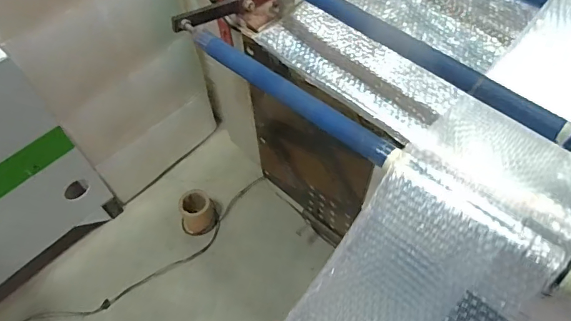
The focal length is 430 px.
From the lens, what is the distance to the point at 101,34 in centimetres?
113.1

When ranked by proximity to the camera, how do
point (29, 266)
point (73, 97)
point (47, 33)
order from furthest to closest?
point (29, 266) → point (73, 97) → point (47, 33)

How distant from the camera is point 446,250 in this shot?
564 mm

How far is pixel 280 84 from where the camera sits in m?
0.721

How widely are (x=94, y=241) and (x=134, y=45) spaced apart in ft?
2.319

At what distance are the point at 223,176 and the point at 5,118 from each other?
2.372ft

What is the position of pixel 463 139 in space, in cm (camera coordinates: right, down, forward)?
(28.7, -3.4, 69.9)

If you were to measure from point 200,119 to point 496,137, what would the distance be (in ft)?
3.612

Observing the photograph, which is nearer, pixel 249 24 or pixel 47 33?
pixel 249 24

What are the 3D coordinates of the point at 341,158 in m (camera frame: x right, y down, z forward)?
(0.129, -0.005, 0.996)

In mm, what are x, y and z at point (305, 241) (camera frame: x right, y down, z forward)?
(61, 251, 1342)

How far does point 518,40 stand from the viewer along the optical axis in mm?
749

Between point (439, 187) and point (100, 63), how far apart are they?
0.967m

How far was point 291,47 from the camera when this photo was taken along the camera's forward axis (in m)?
0.850

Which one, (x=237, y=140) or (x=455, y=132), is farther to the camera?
(x=237, y=140)

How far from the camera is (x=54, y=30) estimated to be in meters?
1.041

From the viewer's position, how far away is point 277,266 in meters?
1.353

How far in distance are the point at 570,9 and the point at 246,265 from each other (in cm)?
105.8

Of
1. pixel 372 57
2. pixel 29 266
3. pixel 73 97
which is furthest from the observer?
pixel 29 266

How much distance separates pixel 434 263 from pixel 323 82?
1.279 ft

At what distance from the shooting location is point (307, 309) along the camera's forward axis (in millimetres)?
656

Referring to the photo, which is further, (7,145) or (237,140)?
(237,140)

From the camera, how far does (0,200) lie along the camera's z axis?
1152 mm
